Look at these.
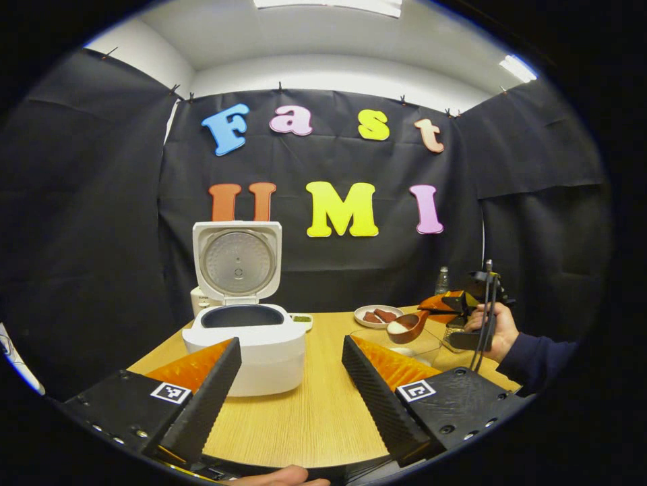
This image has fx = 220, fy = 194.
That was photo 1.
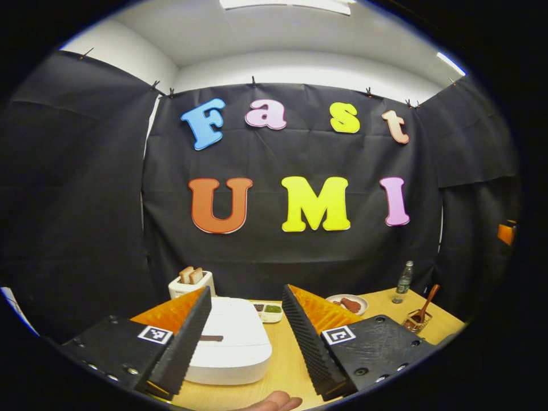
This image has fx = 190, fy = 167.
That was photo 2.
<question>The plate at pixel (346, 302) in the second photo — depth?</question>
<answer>About 0.636 meters.</answer>
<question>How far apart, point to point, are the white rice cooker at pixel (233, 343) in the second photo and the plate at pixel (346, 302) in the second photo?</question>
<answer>About 0.587 meters.</answer>
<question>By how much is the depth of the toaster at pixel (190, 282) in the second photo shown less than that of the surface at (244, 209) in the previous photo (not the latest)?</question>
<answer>0.380 meters.</answer>
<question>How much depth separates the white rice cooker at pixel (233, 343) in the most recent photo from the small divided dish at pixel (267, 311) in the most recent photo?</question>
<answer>About 0.377 meters.</answer>
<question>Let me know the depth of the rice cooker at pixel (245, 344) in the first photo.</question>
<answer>About 0.272 meters.</answer>
